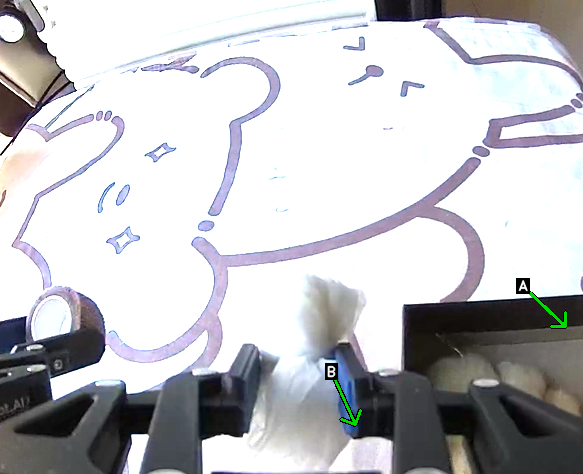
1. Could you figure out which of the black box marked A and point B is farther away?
The black box marked A
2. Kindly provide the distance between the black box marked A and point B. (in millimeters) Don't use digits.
One hundred ninety-four millimetres
